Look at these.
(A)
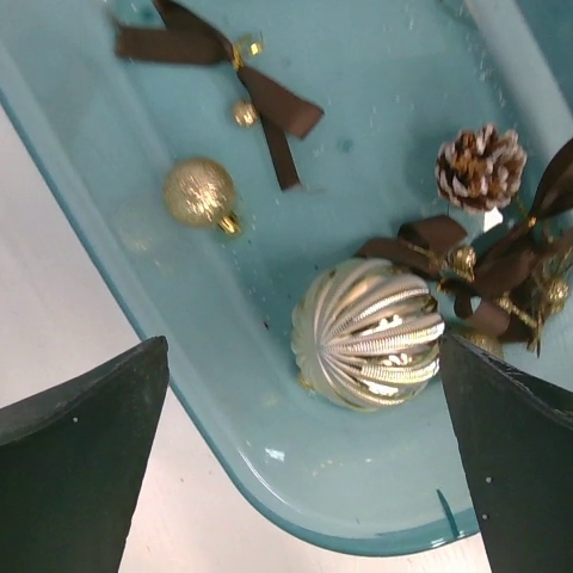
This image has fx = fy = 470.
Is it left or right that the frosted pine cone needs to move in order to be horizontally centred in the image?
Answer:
left
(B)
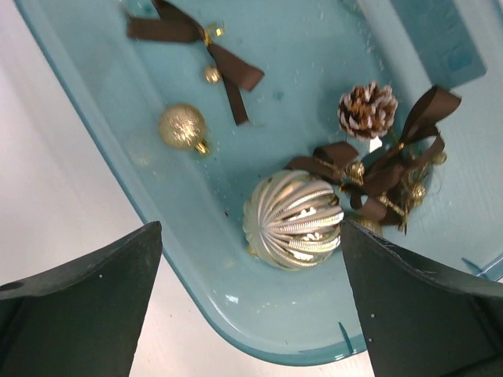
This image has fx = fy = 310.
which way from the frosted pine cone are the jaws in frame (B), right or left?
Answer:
left
